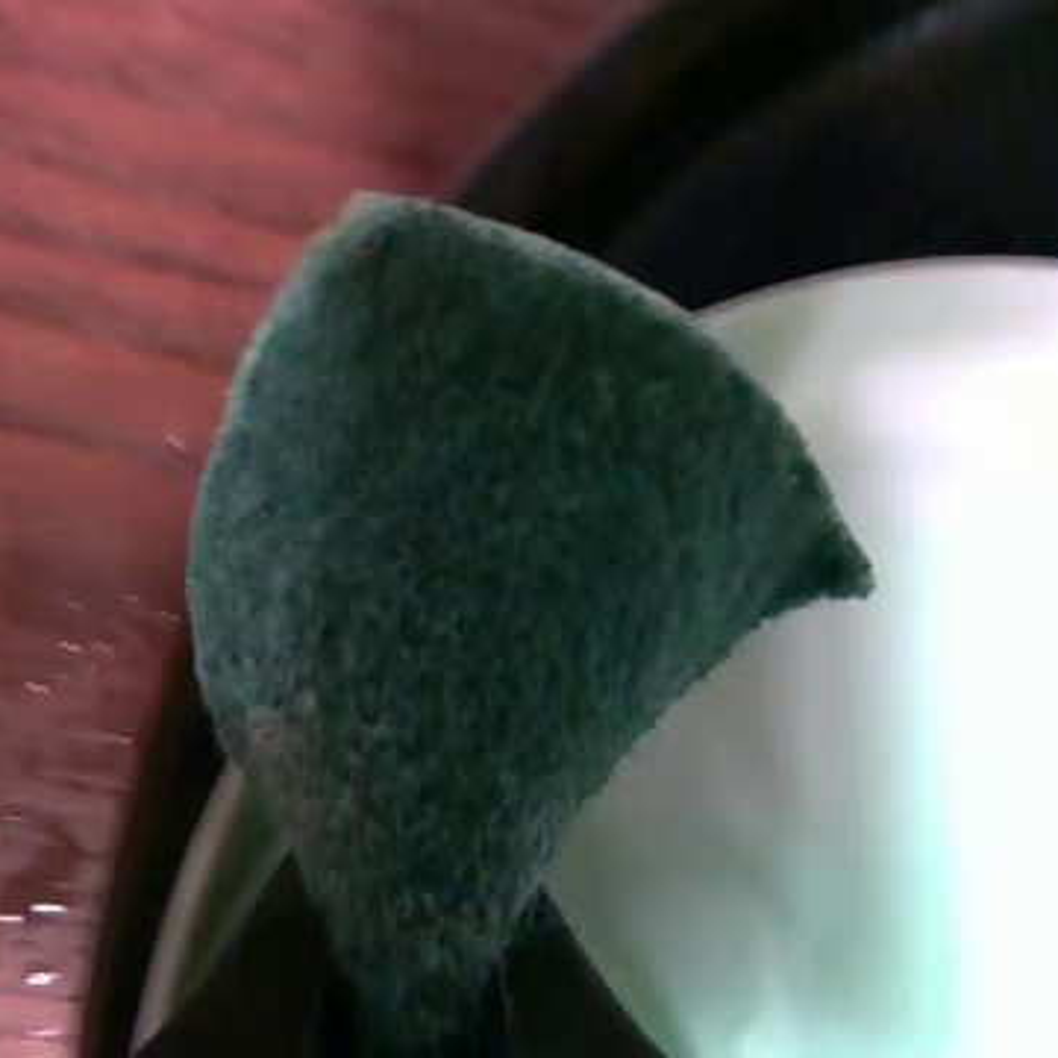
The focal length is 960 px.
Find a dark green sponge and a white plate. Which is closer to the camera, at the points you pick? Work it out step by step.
Dark green sponge: pixel (518, 504), depth ≈ 7.4 cm
White plate: pixel (962, 836), depth ≈ 12.0 cm
Depths: 7.4 < 12.0
Answer: dark green sponge
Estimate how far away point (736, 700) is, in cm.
11.9
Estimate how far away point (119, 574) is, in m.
0.12
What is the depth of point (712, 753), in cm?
11.9
